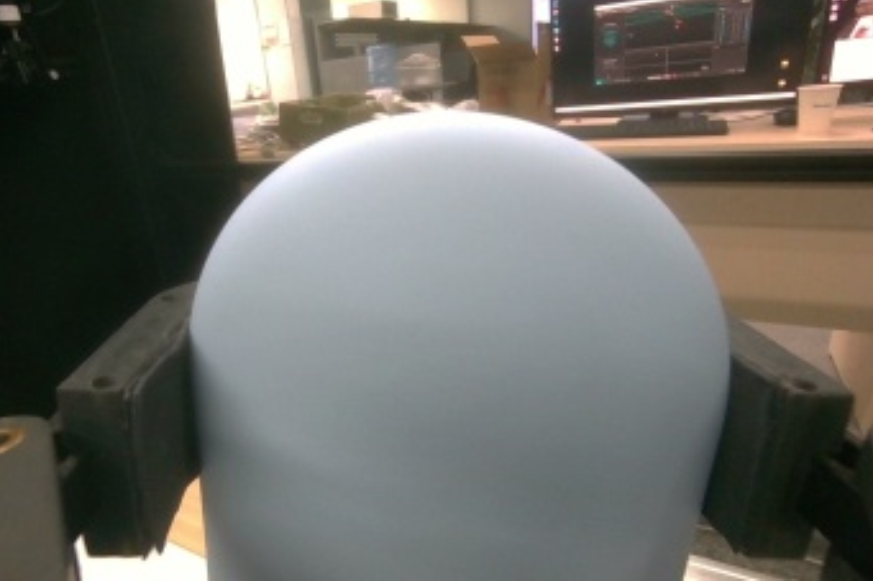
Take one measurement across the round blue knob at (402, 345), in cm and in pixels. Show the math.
True size ≈ 7.2 cm
Endpoints: (195, 345), (728, 345)
Size in the image = 728 − 195 = 533 px
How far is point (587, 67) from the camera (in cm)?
162.3
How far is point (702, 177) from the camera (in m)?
0.832
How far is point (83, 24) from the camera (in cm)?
115.0
